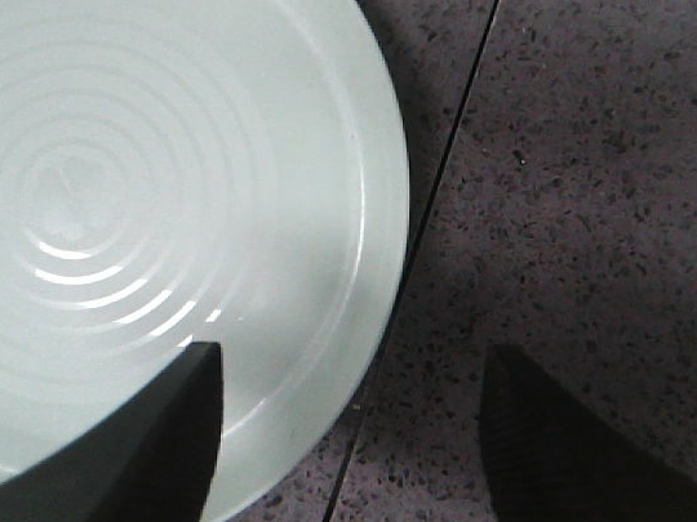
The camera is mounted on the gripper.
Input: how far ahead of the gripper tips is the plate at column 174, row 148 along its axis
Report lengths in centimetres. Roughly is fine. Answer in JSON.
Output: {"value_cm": 7}
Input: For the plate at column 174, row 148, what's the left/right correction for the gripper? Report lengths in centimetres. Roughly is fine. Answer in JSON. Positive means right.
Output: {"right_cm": -5}
